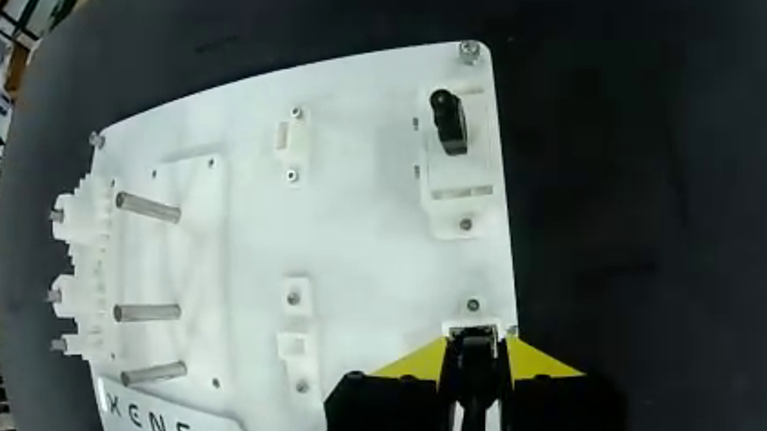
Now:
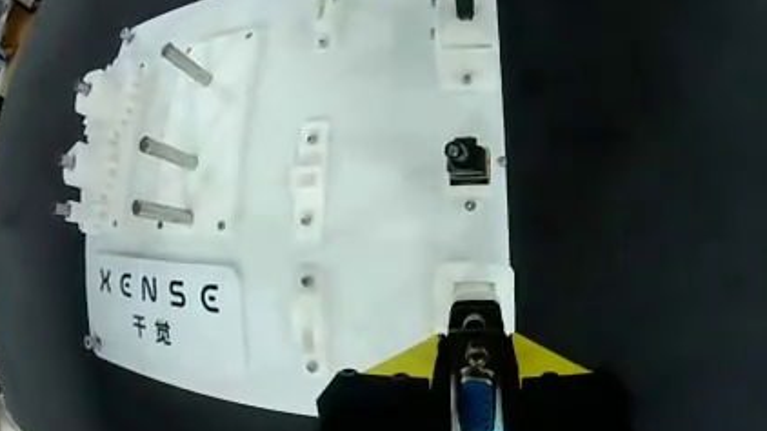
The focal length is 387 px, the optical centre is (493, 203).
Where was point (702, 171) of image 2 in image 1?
[744, 296]
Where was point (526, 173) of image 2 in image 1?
[543, 333]
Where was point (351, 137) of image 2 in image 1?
[338, 297]
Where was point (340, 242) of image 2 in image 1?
hidden
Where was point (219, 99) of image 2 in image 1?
[190, 240]
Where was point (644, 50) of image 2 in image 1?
[679, 151]
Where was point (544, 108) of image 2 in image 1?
[562, 249]
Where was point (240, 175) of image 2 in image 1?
[227, 330]
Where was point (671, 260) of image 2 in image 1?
[705, 401]
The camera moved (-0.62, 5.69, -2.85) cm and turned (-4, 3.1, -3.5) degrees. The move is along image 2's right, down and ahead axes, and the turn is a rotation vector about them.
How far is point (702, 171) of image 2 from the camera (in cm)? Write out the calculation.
Same point in image 1: (744, 296)
Lens distortion: too large to triangulate
Estimated depth ≈ 18.7 cm
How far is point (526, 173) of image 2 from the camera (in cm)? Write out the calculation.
Same point in image 1: (543, 333)
Lens distortion: small
Without the rotation = (543, 333) rotated by (4, -3.1, 3.5) degrees = (514, 305)
Parallax in y = 305 − 173 = 132 px
Pixels from centre = 305 − 203 = 102 px
Depth = (focal length × move down − pixels from centre × move ahead) / parallax = (387 × 5.69 − 102 × (-2.85)) / 132 = (2202.03 − (-290.7)) / 132 = 2492.73 / 132 = 18.9 cm
